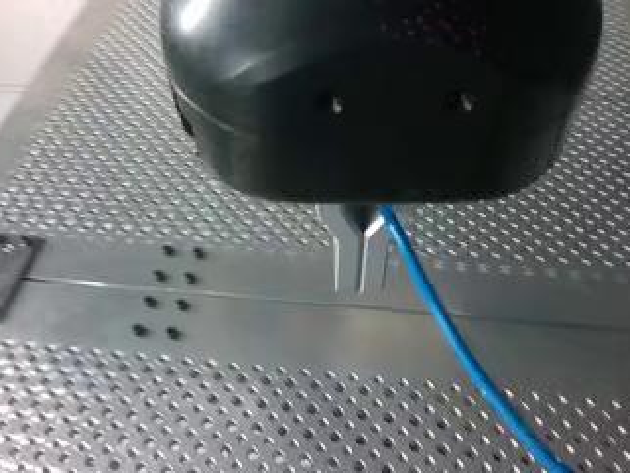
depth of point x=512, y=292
The z-distance from the camera to point x=512, y=292 is 53.0 cm.
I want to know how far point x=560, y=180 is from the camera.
The distance between the lens and point x=560, y=180 is 62.2 cm.
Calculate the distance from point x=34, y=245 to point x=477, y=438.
The direct distance between point x=34, y=245 and point x=477, y=438 works out to 44.2 cm.
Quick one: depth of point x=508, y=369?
The range from the camera to point x=508, y=369 is 48.0 cm.
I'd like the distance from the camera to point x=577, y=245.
The depth of point x=577, y=245 is 56.3 cm.
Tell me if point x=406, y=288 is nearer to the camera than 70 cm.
yes
